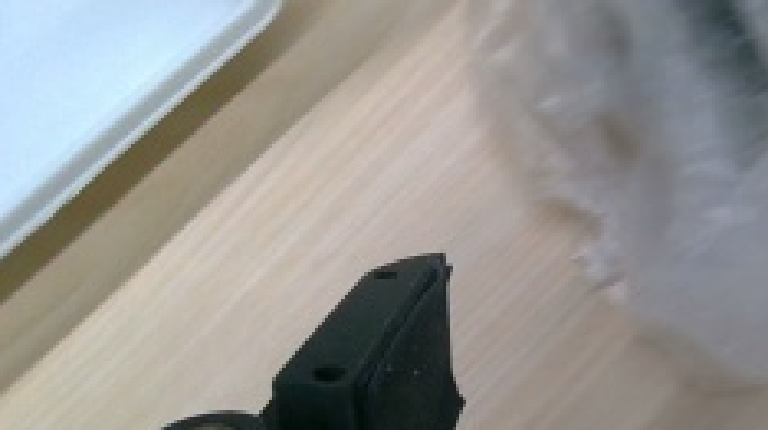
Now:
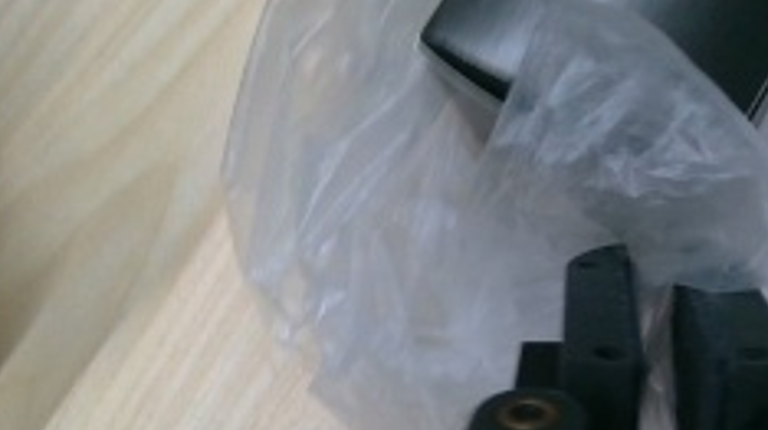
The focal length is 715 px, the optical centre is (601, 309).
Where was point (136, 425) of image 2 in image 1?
[381, 131]
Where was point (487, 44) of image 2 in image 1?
out of view
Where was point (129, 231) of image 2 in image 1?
out of view
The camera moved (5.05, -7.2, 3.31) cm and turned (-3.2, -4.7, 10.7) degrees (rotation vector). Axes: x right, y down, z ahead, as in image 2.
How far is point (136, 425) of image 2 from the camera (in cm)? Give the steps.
Match in image 1: (381, 131)
Lens distortion: small
Without the rotation = (381, 131) rotated by (3.2, 4.7, -10.7) degrees = (409, 131)
Disparity in y = 131 - 425 = -294 px
Pixels from centre = 131 - 309 = -178 px
Depth = (focal length * move down - pixels from centre * move ahead) / disparity = (715 * (-7.2) - (-178) * 3.31) / (-294) = (-5148 - (-589.18)) / (-294) = -4558.82 / (-294) = 15.5 cm
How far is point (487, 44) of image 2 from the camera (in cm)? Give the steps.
Match in image 1: out of view, so can't triangulate
Depth by eye ≈ 12.4 cm
